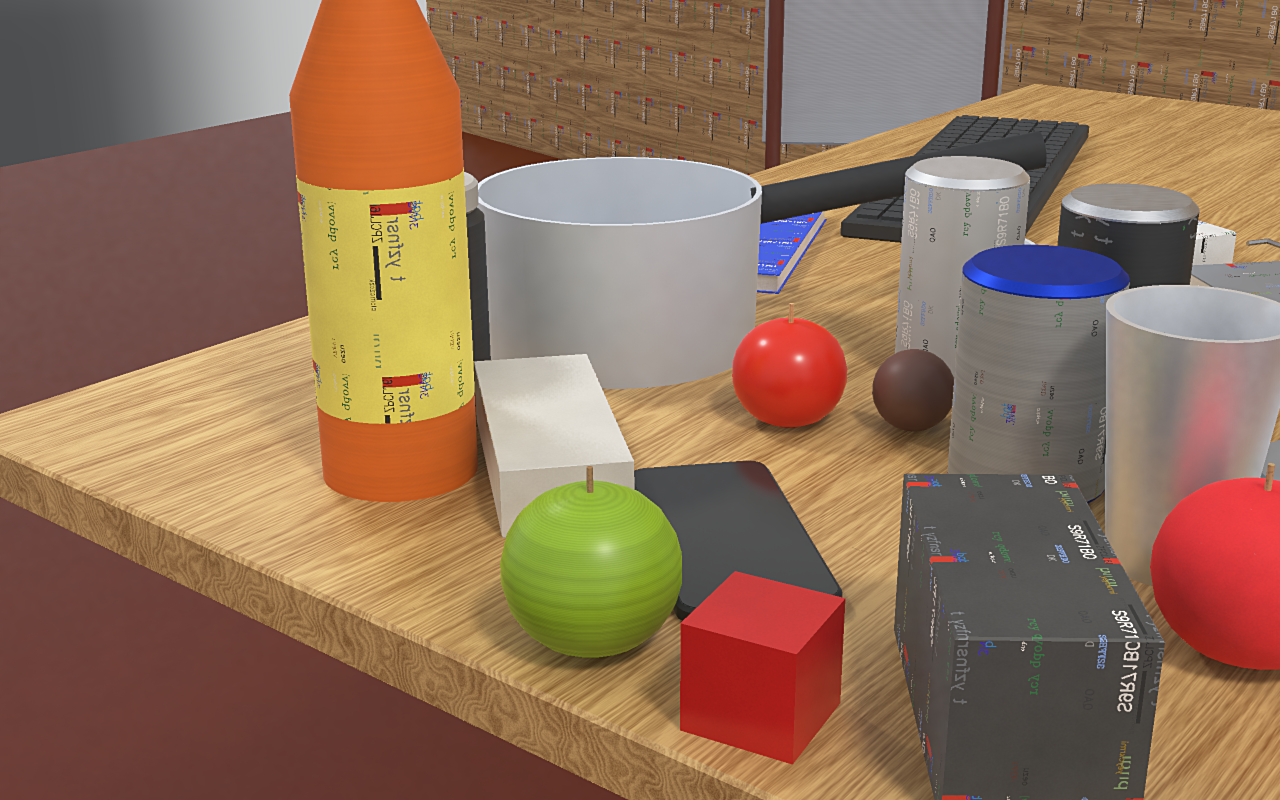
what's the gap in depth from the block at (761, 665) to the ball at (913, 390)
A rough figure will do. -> 257 millimeters
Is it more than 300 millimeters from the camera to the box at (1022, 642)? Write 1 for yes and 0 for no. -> 1
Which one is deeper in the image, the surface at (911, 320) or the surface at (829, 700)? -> the surface at (911, 320)
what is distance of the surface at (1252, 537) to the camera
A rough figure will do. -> 547 millimeters
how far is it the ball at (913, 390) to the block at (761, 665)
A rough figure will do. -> 291 millimeters
